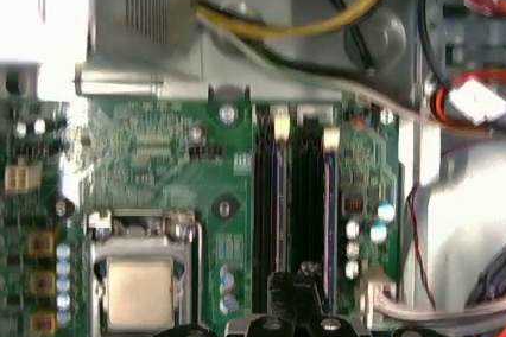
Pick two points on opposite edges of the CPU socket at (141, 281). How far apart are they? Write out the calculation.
Real span: about 4.6 cm
Edges: (91, 282), (194, 280)
Span in pixels = sqrt((194 - 91)^2 + (282 - 280)^2) = 103 px
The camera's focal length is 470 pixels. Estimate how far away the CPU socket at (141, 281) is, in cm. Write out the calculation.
Distance from the camera = focal length * real span / span in pixels = 470 * 4.6 / 103 = 21.0 cm
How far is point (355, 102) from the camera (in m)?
0.22
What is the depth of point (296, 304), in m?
0.12
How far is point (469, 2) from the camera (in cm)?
16.8
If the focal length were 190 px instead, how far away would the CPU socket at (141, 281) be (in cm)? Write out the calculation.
Distance from the camera = focal length * real span / span in pixels = 190 * 4.6 / 103 = 8.5 cm
